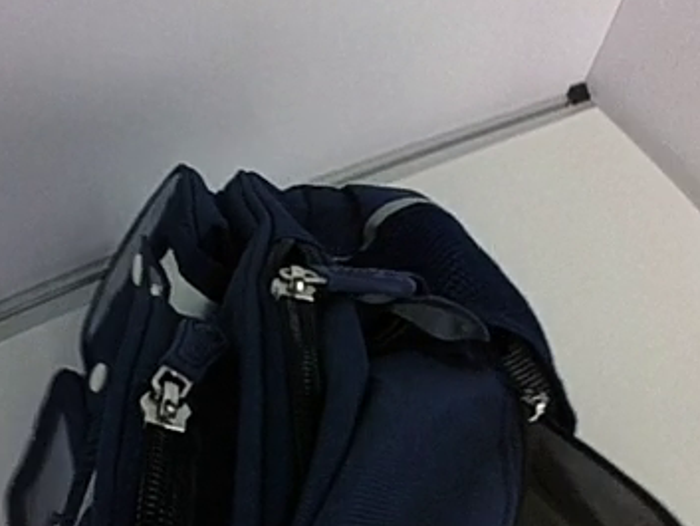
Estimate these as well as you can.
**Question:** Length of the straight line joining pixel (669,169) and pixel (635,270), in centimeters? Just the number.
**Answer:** 19.8

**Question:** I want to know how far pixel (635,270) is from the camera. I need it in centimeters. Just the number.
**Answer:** 67.1

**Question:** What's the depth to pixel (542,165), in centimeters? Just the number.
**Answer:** 74.2

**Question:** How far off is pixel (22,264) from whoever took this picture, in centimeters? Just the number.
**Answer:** 53.8

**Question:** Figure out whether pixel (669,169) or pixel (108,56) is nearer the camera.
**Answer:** pixel (108,56)

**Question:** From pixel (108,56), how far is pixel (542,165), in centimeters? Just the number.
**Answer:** 49.0

